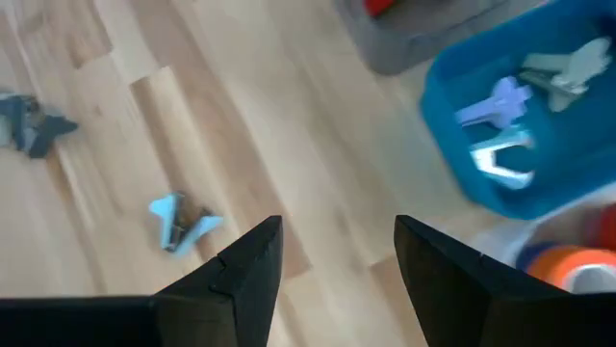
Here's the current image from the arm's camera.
foreground pick, the surface at [478, 93] vs the surface at [448, 287] ... The surface at [448, 287].
range the surface at [306, 214] to the surface at [448, 287] ... 206 millimetres.
the surface at [423, 79] camera range ... 280 millimetres.
Euclidean the surface at [478, 93]–the surface at [389, 18] ... 104 millimetres.
estimated depth of the surface at [306, 214] ... 274 millimetres.
distance camera to the surface at [338, 278] ... 267 millimetres.
the surface at [60, 142] range from camera ... 297 millimetres.
the surface at [389, 18] depth estimate ... 284 millimetres.
